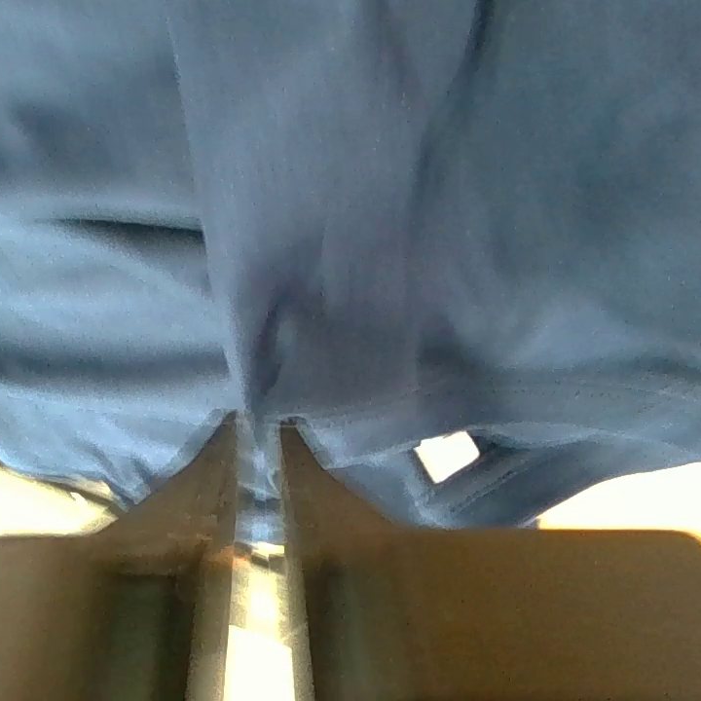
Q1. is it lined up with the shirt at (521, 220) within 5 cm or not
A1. No

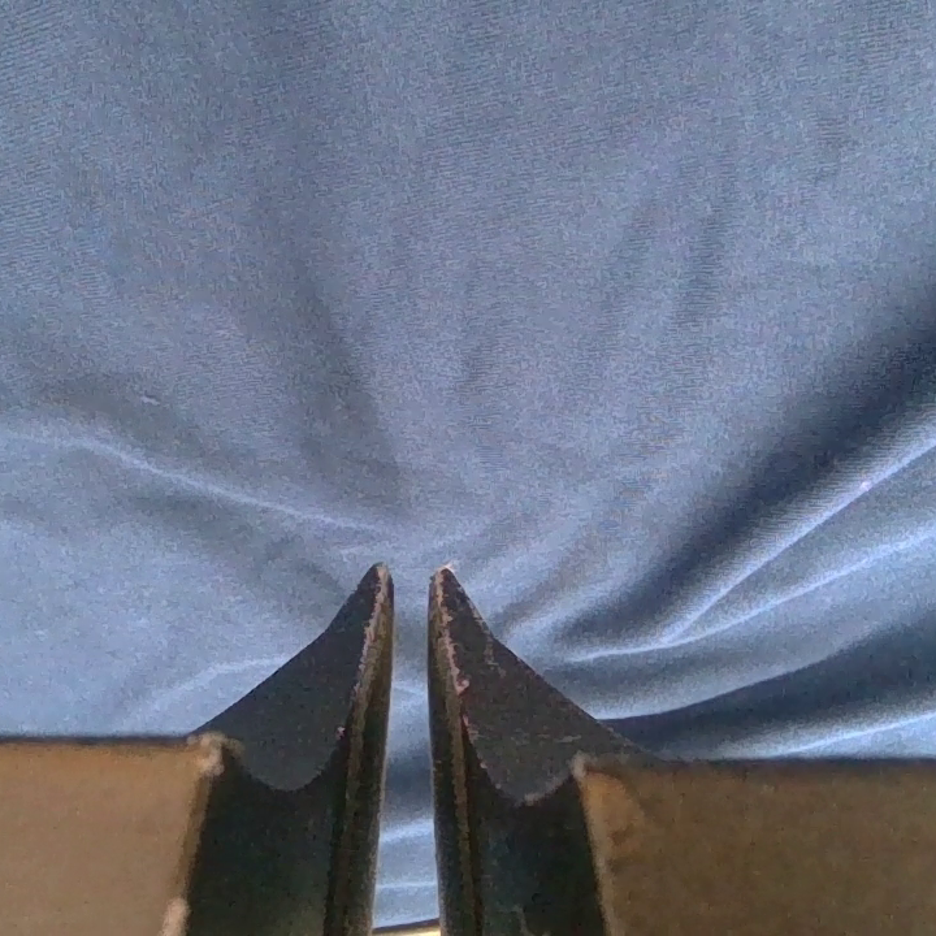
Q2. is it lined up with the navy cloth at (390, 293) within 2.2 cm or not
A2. No

